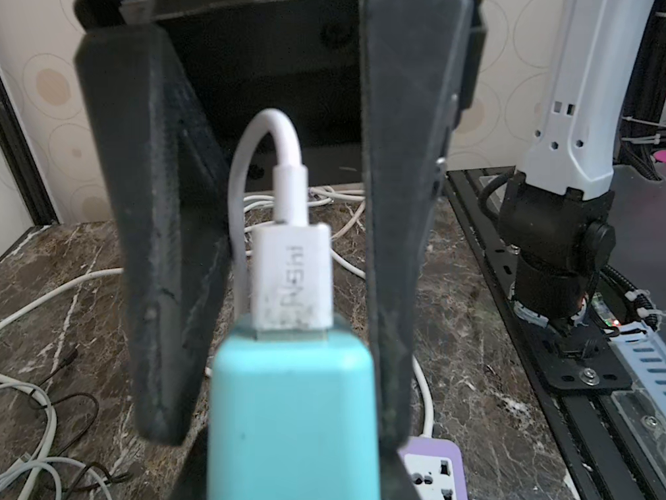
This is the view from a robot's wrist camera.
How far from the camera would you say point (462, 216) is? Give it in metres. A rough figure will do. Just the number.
0.66
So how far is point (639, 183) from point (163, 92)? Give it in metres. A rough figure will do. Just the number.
0.77
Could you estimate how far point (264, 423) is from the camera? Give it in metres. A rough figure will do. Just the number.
0.07
